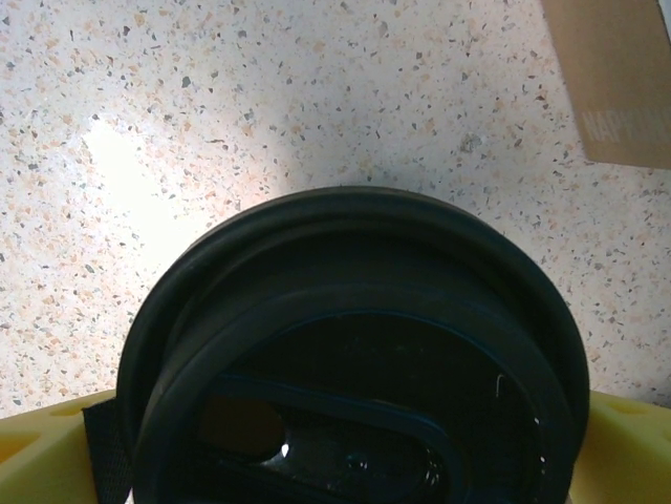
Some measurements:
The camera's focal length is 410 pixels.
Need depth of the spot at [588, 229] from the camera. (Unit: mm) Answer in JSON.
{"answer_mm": 179}
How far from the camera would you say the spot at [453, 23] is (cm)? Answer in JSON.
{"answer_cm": 15.5}
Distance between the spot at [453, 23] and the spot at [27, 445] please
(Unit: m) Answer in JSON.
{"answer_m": 0.177}
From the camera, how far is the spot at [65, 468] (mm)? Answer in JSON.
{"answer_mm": 69}
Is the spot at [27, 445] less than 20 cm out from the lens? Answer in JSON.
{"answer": true}
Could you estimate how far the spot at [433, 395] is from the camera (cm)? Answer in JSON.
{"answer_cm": 6.5}
